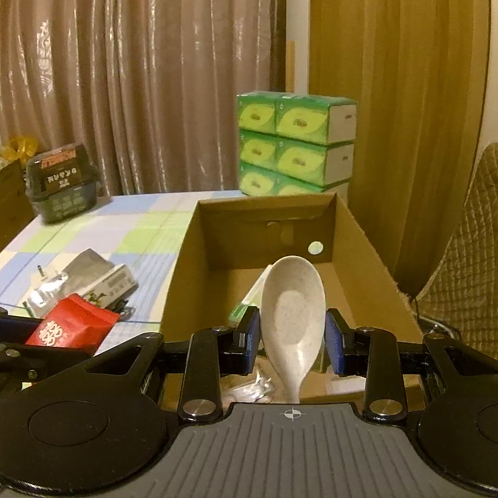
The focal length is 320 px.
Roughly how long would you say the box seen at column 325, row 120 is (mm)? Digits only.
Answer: 159
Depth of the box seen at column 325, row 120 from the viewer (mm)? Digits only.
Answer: 543
